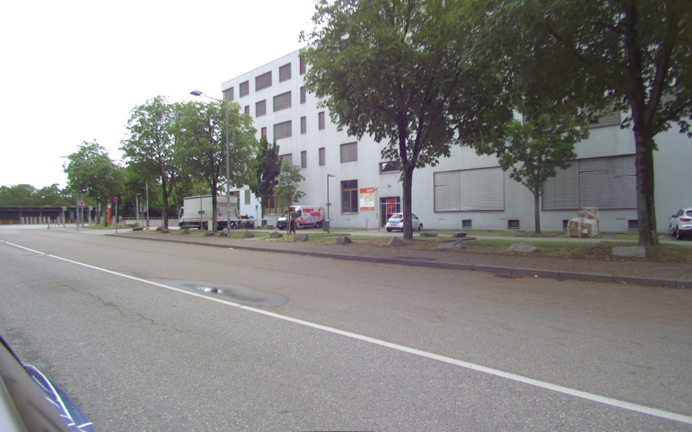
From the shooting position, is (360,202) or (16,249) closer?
(16,249)

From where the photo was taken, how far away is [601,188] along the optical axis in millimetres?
23811

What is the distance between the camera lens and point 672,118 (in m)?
10.7

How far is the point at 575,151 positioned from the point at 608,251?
56.7 feet

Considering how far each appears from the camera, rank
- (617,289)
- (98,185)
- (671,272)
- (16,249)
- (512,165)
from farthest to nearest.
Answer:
(98,185) > (512,165) > (16,249) > (671,272) > (617,289)

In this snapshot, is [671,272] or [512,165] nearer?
[671,272]

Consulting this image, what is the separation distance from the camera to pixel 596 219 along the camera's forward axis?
72.2ft

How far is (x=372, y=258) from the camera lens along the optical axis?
11.6 m

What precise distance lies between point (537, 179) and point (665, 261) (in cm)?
1474

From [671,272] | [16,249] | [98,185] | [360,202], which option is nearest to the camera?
[671,272]

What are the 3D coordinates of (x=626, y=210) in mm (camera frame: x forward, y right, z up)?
(22919, 18198, 281)

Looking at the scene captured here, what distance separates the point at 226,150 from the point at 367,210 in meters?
15.1

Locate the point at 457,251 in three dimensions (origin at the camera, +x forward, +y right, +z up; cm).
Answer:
(1244, 403, -124)

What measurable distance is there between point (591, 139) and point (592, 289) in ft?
71.8

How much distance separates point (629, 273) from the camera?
7614mm

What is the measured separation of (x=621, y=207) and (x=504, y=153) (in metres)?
8.03

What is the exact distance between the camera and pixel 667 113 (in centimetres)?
1086

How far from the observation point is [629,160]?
904 inches

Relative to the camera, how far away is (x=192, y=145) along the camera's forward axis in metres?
25.6

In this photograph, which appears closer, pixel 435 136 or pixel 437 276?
pixel 437 276

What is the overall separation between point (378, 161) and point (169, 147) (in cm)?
1849

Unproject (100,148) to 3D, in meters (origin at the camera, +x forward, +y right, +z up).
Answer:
(48.39, -32.27, 8.68)

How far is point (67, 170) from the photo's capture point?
153ft
